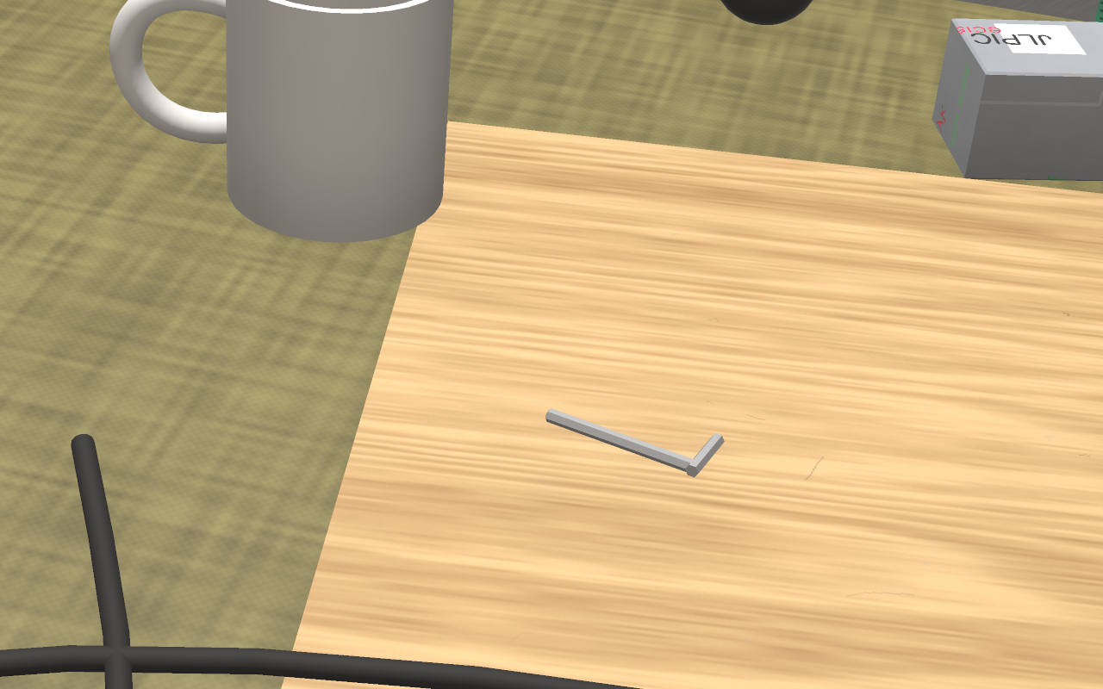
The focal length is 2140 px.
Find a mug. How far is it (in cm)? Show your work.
Position in the image: (315, 109)
Edge pixels: (146, 121), (446, 121)
Size in pixels = 446 - 146 = 300 px
True size ≈ 9.6 cm
Distance = focal length × true size / size in pixels = 2140 × 9.6 / 300 = 68.5 cm
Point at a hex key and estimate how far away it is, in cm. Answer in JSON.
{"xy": [638, 444], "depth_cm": 58.1}
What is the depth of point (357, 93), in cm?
63.9
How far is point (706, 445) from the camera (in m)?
0.583
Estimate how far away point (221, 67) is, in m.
0.765
